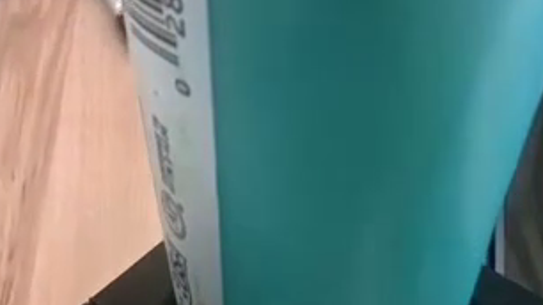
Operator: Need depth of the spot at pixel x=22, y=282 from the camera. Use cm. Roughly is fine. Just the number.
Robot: 16
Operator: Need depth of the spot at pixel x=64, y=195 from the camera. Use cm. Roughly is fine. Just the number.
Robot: 17
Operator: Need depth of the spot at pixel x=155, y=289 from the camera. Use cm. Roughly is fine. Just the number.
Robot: 8
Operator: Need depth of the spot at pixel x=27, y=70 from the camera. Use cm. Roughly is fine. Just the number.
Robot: 17
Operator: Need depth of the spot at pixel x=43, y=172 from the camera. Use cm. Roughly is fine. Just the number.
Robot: 17
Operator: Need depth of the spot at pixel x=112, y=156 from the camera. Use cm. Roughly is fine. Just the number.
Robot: 18
